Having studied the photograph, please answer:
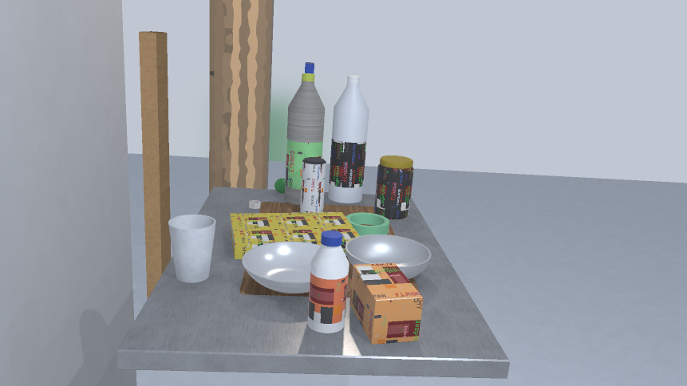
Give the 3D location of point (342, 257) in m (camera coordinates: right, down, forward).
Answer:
(-0.001, 0.090, 0.784)

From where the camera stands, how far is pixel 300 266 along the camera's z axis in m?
0.994

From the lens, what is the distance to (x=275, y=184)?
143.0cm

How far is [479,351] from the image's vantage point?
0.781 m

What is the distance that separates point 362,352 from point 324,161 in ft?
1.858

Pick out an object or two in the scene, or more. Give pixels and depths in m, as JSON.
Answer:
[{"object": "book", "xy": [286, 229], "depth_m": 1.101}, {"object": "can", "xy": [313, 185], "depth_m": 1.239}, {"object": "bottle", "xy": [349, 144], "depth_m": 1.360}]

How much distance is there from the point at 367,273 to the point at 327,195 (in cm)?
63.0

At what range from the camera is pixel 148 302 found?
848 mm

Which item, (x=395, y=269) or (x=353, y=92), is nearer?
(x=395, y=269)

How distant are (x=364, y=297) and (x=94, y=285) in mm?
731

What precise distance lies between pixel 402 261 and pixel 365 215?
0.231 meters

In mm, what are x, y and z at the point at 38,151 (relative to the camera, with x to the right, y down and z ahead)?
(-518, -70, 950)

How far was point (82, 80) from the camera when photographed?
112.1 cm

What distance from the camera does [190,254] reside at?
2.956 ft

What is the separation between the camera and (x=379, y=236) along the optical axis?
1.066 metres

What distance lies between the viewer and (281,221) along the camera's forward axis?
3.751ft

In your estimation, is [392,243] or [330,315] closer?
[330,315]

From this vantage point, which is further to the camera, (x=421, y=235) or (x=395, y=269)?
(x=421, y=235)
